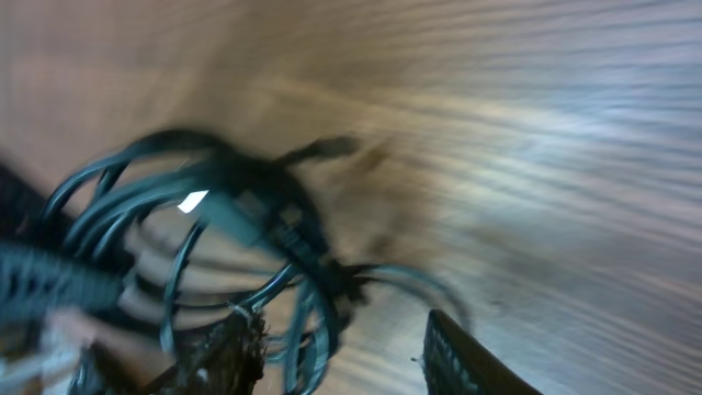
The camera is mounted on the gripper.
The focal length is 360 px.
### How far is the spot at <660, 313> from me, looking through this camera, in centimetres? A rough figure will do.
About 15 cm

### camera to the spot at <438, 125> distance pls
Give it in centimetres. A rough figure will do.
About 20 cm

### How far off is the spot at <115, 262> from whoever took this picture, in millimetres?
About 144 mm

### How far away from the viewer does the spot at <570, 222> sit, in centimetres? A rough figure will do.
About 17 cm

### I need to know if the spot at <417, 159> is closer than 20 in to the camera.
Yep

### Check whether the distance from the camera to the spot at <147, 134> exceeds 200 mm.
Yep

